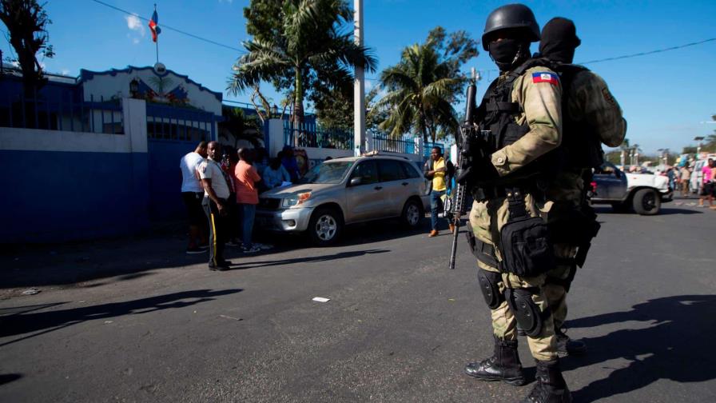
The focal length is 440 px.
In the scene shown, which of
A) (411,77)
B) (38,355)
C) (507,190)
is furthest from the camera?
(411,77)

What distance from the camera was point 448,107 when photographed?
21.3 meters

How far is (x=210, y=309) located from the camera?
4156mm

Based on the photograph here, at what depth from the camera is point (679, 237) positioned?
831 centimetres

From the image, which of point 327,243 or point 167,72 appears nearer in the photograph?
point 327,243

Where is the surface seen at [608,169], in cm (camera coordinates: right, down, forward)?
(703, -91, 1239)

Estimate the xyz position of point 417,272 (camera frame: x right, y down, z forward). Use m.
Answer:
(0.75, 0.89, 5.54)

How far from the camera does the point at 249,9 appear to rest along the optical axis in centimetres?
1548

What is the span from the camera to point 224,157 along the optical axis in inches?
299

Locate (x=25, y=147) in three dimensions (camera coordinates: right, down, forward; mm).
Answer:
(-5717, -929, 7605)

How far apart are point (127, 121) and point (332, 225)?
482cm

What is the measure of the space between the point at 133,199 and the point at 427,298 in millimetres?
7104

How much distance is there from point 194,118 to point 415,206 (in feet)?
17.8

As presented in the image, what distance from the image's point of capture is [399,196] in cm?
903

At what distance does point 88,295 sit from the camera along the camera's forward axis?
484cm

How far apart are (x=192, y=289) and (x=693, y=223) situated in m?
11.3

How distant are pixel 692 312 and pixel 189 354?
4.26 meters

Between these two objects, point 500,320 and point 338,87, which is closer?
point 500,320

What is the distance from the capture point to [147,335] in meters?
3.51

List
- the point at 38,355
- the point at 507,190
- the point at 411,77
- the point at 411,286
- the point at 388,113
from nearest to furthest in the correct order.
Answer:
the point at 507,190, the point at 38,355, the point at 411,286, the point at 411,77, the point at 388,113

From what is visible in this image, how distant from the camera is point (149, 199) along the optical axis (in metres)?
9.30

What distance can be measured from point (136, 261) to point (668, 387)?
647cm
